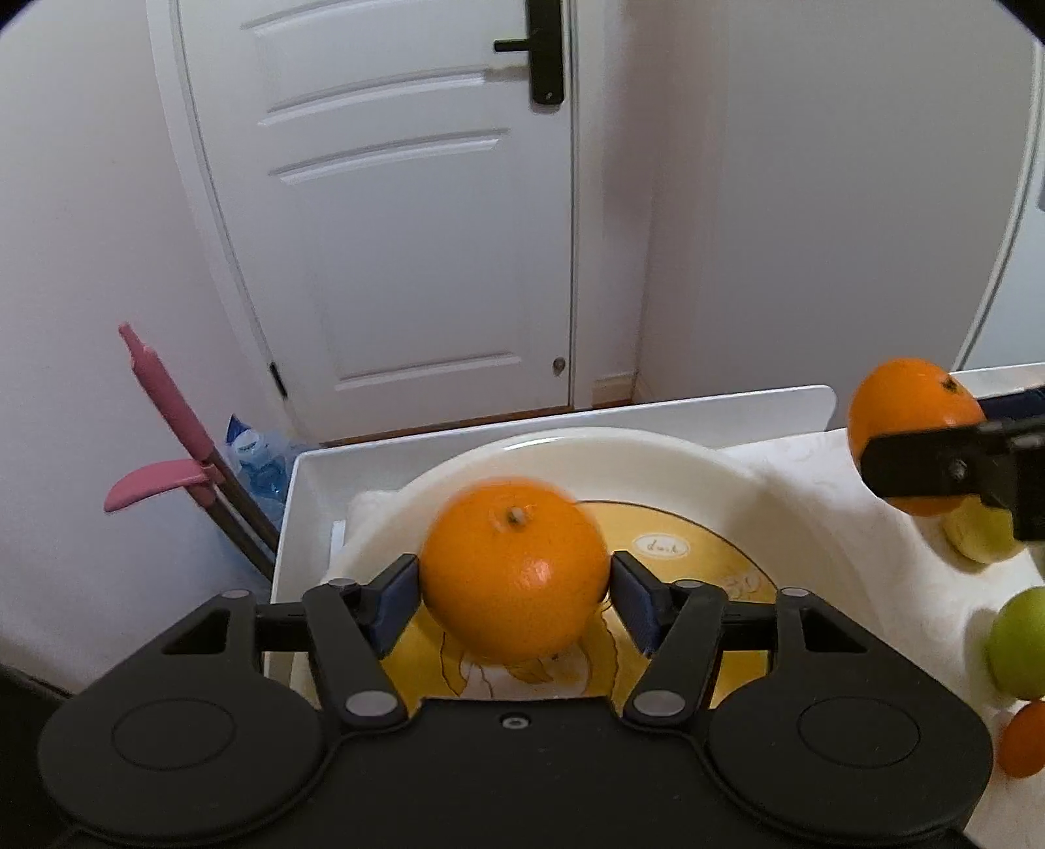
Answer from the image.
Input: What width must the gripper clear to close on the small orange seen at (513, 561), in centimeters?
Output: Roughly 5.2 cm.
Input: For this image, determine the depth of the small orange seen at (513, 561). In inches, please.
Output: Its depth is about 5.0 in.
